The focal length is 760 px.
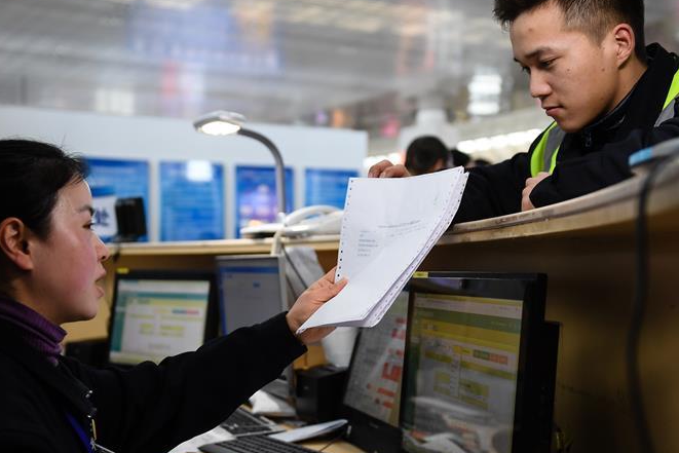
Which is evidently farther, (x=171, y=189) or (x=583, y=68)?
(x=171, y=189)

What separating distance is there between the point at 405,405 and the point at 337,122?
12.1m

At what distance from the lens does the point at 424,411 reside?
1.41 metres

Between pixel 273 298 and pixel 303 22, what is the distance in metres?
6.35

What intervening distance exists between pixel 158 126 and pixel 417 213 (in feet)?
17.8

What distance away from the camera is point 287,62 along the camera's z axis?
970 cm

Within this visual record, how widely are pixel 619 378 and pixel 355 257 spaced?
20.0 inches

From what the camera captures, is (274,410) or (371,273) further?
(274,410)

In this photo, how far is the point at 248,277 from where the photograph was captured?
7.61 ft

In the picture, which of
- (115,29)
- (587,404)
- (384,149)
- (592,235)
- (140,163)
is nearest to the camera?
(592,235)

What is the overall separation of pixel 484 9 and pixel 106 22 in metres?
3.88

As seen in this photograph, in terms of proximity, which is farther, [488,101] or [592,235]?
[488,101]

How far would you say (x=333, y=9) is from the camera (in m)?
7.64

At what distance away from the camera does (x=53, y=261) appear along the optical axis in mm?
1168

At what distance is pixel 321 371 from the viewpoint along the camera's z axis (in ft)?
6.75

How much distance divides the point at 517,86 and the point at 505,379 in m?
9.74

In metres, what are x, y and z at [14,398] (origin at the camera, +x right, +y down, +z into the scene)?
(-0.41, 0.22, 0.96)

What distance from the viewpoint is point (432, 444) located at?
1.36 m

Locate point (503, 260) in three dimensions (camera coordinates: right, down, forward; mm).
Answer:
(340, 70, 1561)

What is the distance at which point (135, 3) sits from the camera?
24.2 feet

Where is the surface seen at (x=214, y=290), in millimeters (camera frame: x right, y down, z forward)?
(-419, 213, 2537)

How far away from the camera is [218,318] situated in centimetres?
254

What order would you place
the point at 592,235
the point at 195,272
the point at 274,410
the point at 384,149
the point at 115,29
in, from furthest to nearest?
the point at 384,149 → the point at 115,29 → the point at 195,272 → the point at 274,410 → the point at 592,235
